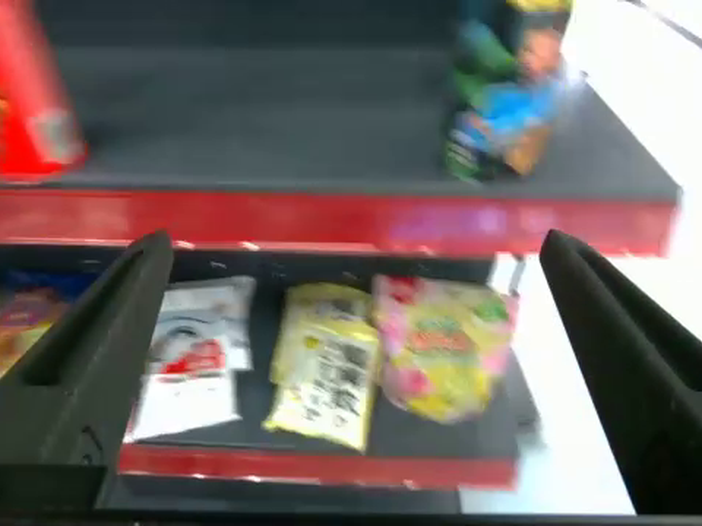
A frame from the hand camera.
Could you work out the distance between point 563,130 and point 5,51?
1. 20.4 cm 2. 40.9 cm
2.
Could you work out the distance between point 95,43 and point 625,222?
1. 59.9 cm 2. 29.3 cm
1.
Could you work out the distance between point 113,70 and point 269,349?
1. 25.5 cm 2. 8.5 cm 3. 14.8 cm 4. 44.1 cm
4.
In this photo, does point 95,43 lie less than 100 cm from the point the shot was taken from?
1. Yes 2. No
1.
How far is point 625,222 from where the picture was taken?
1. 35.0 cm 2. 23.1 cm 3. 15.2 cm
1.
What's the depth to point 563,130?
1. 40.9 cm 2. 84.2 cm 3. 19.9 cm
1.
